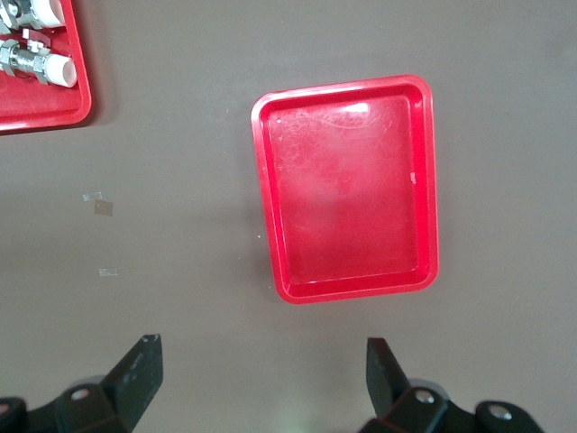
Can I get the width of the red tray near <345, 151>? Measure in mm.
260 millimeters
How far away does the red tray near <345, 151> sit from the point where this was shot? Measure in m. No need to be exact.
0.54 meters
